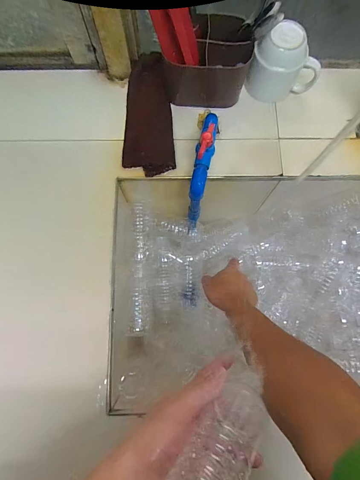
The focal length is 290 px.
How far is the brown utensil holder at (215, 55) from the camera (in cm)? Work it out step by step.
Edge pixels: (209, 14), (209, 108)
Physical size ≈ 16.9 cm
Size in the image = 108 - 14 = 94 px
Depth = focal length · physical size / size in the image = 290 · 16.9 / 94 = 52.1 cm
